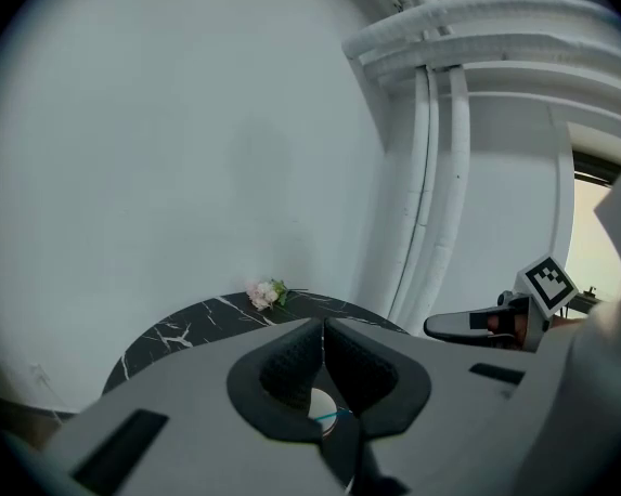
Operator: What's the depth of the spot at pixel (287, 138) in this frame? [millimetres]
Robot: 571 millimetres.
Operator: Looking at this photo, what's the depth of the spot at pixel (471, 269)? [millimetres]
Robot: 666 millimetres.
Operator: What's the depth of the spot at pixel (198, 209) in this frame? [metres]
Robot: 0.464 metres.
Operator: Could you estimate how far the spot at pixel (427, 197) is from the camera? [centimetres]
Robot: 64.2 centimetres.
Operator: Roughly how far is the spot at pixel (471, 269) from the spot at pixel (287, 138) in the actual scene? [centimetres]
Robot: 113.4 centimetres.
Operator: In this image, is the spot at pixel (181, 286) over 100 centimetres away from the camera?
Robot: No.
